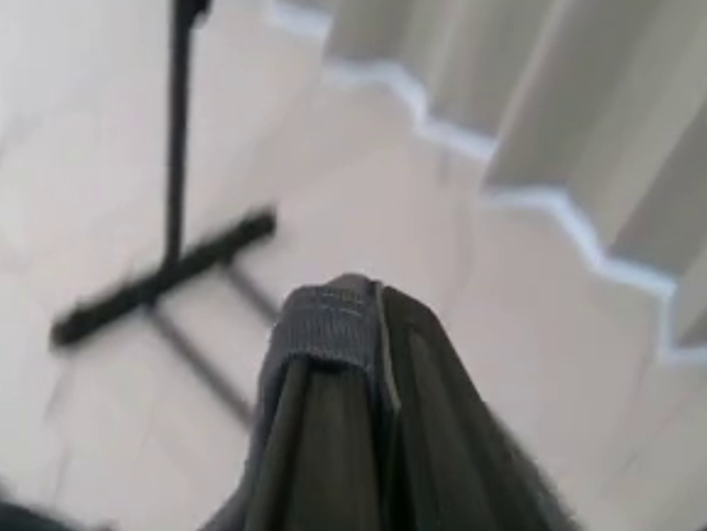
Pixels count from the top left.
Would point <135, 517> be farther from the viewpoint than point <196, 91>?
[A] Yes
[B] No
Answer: [B]
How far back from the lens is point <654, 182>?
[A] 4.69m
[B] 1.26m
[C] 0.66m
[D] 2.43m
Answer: [B]
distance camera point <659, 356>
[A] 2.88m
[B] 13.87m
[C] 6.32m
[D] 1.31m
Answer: [D]
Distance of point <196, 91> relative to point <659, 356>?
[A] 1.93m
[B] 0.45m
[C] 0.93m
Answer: [C]
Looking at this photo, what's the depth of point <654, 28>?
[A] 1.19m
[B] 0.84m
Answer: [A]
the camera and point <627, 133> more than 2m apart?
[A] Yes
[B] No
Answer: [B]
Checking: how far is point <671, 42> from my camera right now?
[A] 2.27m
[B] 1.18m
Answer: [B]
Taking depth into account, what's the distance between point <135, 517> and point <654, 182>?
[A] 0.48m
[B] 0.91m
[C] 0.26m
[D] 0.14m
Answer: [B]
